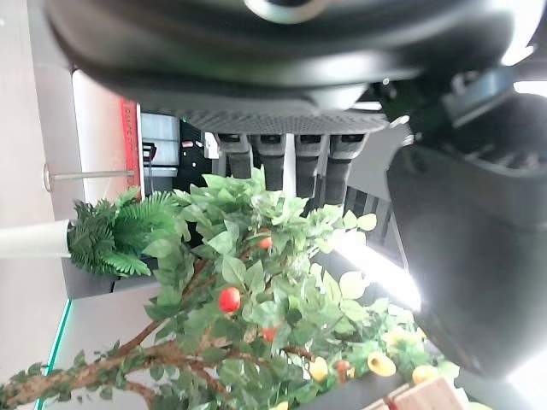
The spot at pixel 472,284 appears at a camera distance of 2.9in.
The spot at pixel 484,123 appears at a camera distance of 2.3in.
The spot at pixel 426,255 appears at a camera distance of 3.2in.
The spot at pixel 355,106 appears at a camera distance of 2.7in.
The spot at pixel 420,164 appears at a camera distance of 2.8in.
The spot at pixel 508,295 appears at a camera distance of 2.7in.
